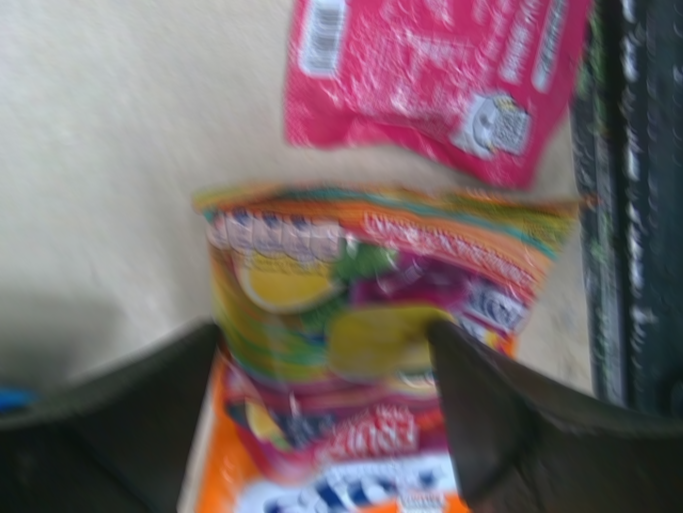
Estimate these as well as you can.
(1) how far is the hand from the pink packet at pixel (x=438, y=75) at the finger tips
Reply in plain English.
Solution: Measured at the fingertips, my distance to the pink packet at pixel (x=438, y=75) is 93 millimeters.
